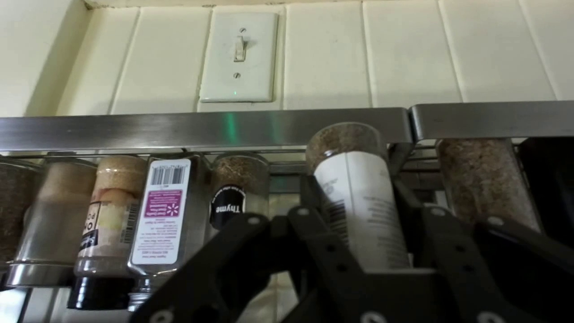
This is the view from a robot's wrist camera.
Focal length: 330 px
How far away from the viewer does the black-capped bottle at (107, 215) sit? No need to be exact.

Approximately 22cm

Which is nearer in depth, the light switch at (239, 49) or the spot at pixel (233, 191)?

The spot at pixel (233, 191)

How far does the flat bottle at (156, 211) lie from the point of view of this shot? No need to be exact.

Approximately 22cm

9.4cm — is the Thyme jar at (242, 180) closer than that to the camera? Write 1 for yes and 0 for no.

0

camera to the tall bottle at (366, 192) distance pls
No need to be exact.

Approximately 14cm

